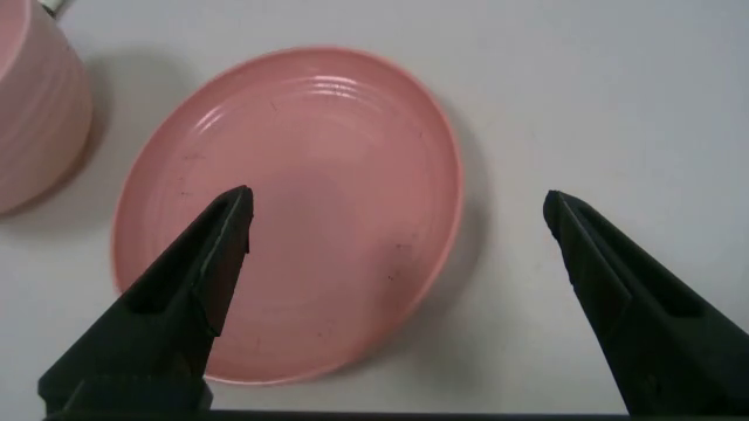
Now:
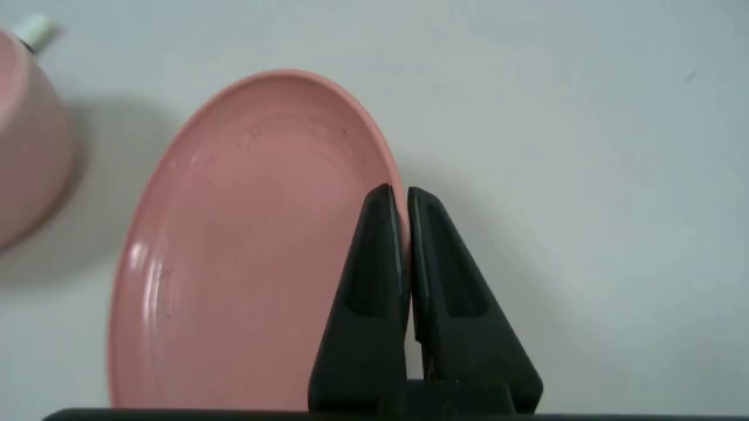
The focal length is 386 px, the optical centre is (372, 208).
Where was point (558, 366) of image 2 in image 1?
hidden
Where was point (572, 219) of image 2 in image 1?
[612, 135]
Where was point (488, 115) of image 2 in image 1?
[515, 32]
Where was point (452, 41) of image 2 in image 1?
out of view
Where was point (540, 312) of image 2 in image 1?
hidden
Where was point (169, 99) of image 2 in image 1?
[182, 48]
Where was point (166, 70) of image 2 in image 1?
[178, 20]
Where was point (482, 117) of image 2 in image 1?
[508, 35]
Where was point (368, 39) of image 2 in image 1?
out of view
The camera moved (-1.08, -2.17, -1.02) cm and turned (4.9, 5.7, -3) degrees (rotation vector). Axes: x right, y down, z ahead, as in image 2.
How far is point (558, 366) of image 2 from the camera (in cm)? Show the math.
Match in image 1: hidden, so can't triangulate
Estimated depth ≈ 18.9 cm
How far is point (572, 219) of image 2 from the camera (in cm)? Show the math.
Match in image 1: (612, 135)
Lens distortion: small
Without the rotation = (612, 135) rotated by (-4.9, -5.7, 3) degrees = (562, 183)
Parallax in y = 183 − 219 = -36 px
Pixels from centre = 183 − 208 = -25 px
Depth = (focal length × move down − pixels from centre × move ahead) ÷ parallax = (386 × (-2.17) − (-25) × (-1.02)) ÷ (-36) = (-837.62 − 25.5) ÷ (-36) = -863.12 ÷ (-36) = 24.0 cm
